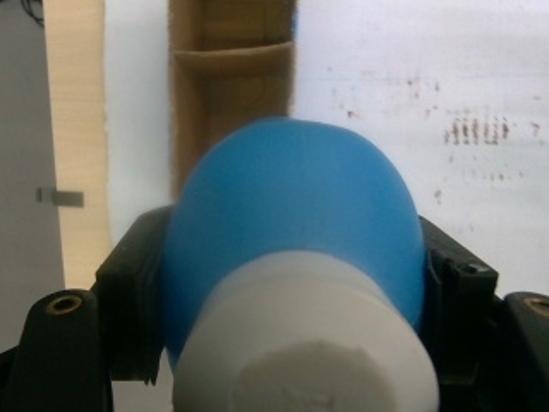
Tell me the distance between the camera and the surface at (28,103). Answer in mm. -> about 1082 mm
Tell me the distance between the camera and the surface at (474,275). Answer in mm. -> about 75 mm
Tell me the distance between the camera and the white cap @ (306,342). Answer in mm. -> about 51 mm
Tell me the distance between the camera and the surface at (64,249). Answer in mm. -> about 503 mm
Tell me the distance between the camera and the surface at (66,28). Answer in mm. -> about 450 mm
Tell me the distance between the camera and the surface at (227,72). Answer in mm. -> about 396 mm
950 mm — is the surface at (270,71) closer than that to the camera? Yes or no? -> yes
